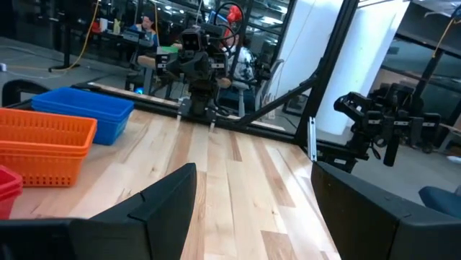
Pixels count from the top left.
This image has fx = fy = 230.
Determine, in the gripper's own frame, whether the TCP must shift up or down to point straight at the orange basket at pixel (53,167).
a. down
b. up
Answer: a. down
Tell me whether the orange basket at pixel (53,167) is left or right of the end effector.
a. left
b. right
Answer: a. left
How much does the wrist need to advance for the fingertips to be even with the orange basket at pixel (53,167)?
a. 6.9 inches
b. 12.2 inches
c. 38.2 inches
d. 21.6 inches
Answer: a. 6.9 inches
